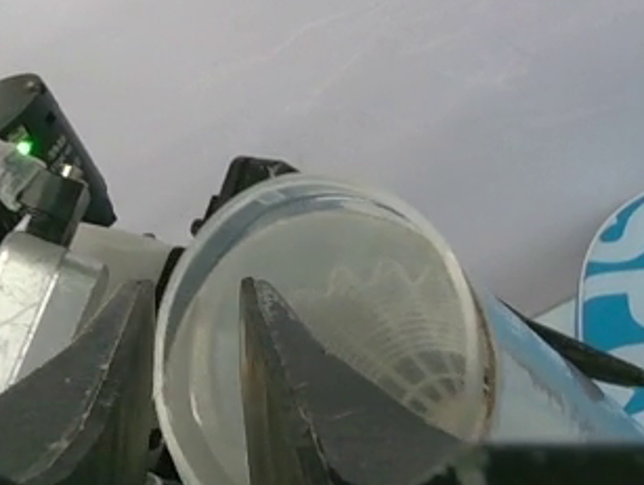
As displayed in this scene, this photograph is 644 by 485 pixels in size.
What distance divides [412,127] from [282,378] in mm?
670

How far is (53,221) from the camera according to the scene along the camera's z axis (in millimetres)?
183

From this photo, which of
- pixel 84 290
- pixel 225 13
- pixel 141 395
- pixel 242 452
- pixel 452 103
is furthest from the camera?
pixel 452 103

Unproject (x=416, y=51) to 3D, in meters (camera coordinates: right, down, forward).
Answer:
(0.080, -0.165, 0.720)

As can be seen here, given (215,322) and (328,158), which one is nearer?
(215,322)

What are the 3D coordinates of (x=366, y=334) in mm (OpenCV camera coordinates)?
(7, 17, 152)

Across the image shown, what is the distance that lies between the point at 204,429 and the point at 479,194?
66.7 centimetres

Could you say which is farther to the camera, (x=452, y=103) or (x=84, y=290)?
(x=452, y=103)

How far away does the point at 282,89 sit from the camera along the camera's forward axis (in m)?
0.714

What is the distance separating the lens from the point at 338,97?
72.7 centimetres

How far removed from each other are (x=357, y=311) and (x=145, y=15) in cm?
56.7

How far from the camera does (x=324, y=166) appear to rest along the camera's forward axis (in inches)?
29.70

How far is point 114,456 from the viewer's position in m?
0.085

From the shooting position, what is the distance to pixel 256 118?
2.371 ft

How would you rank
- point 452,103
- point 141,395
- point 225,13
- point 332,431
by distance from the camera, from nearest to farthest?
point 332,431 → point 141,395 → point 225,13 → point 452,103

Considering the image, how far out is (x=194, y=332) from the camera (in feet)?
0.517

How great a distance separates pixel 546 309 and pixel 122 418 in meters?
0.750

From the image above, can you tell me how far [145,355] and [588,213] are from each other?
76.0cm

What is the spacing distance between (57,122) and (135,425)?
0.608ft

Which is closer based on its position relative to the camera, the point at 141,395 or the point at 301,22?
the point at 141,395

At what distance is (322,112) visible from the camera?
730 mm

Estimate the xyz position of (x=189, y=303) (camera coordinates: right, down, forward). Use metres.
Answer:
(-0.026, 0.012, 0.159)

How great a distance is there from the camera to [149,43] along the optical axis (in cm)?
67.3
